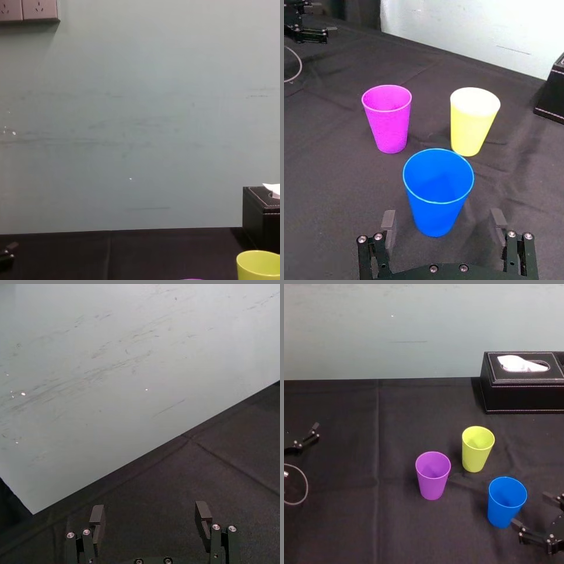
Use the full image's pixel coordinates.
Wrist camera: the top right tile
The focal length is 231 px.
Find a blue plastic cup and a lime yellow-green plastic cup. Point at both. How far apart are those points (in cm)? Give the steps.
Blue plastic cup: at (437, 193), depth ≈ 26.8 cm
Lime yellow-green plastic cup: at (474, 121), depth ≈ 27.9 cm
Offset across the image ≈ 9.6 cm
Depth offset = 27.9 - 26.8 = 1.1 cm
Straight-line distance = sqrt(offset across the image^2 + depth offset^2) = sqrt(9.6^2 + 1.1^2) = 9.7 cm
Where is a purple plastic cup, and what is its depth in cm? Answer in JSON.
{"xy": [388, 118], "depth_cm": 27.9}
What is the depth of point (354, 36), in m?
0.684
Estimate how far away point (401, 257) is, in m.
0.230
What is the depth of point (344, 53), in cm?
58.9
